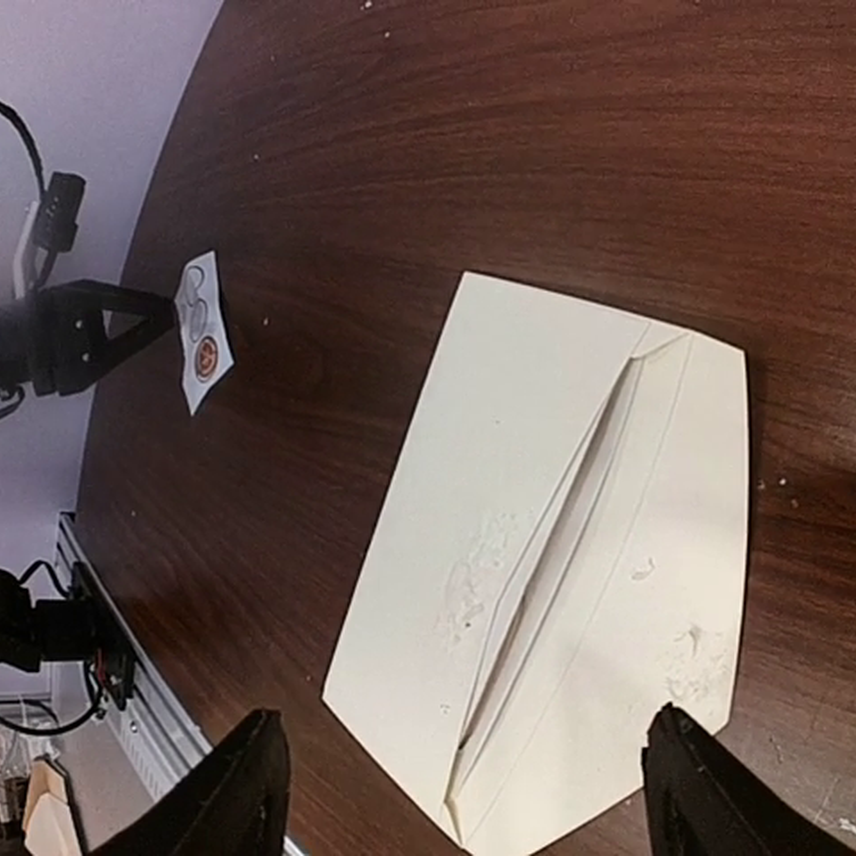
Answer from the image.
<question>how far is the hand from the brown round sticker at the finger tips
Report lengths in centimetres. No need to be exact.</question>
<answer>37</answer>
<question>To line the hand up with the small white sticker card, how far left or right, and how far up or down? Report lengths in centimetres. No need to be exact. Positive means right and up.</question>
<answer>-19, +1</answer>
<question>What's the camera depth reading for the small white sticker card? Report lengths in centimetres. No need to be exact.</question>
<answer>42</answer>
